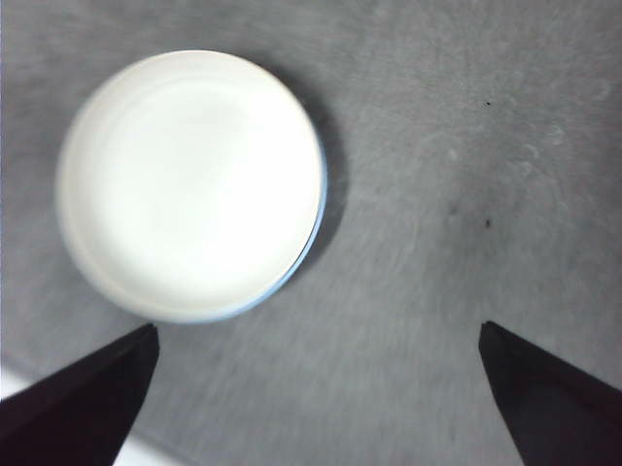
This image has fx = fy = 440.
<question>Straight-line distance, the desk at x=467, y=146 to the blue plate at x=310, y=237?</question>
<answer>13.0 cm</answer>
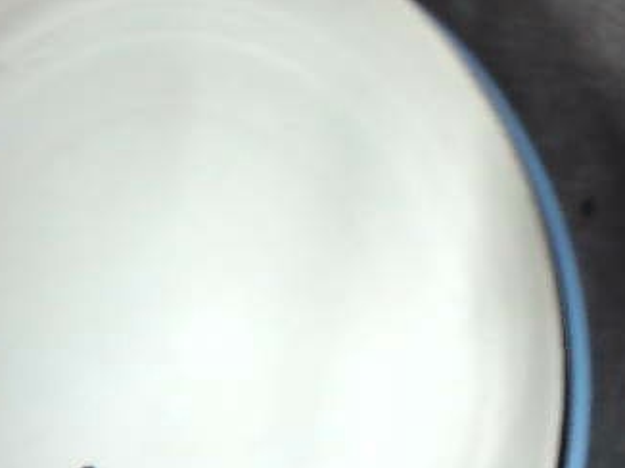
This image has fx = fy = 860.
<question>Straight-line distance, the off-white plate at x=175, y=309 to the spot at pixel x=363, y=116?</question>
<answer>7.1 cm</answer>
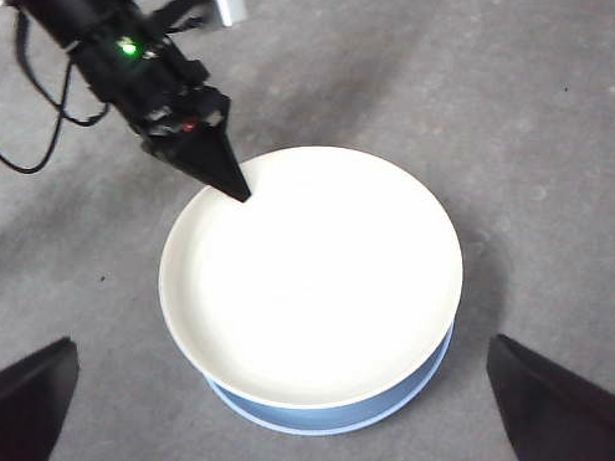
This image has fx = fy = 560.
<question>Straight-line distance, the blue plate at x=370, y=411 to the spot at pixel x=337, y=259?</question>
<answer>10.4 cm</answer>
